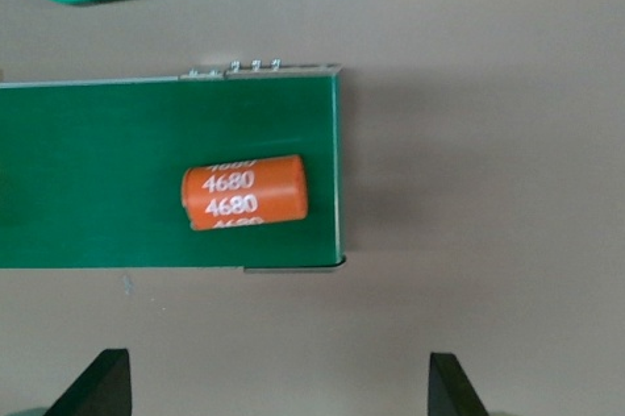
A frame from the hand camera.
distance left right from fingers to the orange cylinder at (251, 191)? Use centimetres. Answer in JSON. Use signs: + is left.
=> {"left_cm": 3.4}
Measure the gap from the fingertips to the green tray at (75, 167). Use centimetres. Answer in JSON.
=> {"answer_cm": 28.8}
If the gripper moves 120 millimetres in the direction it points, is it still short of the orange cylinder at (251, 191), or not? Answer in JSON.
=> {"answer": true}
